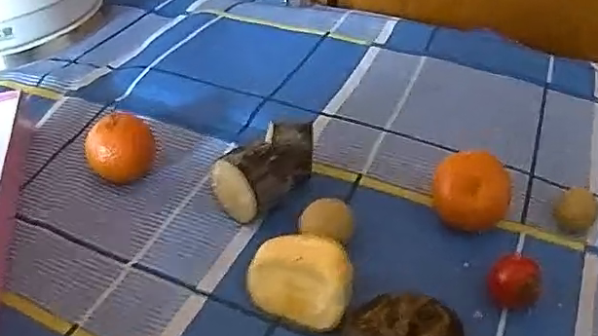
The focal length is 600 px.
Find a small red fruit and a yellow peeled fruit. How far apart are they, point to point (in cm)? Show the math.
Small red fruit: at (516, 274), depth ~ 25.3 cm
Yellow peeled fruit: at (300, 274), depth ~ 25.4 cm
Difference in the image plane ~ 9.9 cm
Depth difference = 25.4 - 25.3 = 0.1 cm
Total distance = sqrt(difference in the image plane**2 + depth difference**2) = sqrt(9.9**2 + 0.1**2) = 9.9 cm
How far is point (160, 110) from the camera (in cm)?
37.9
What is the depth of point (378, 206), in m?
0.31
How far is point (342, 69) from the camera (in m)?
0.41
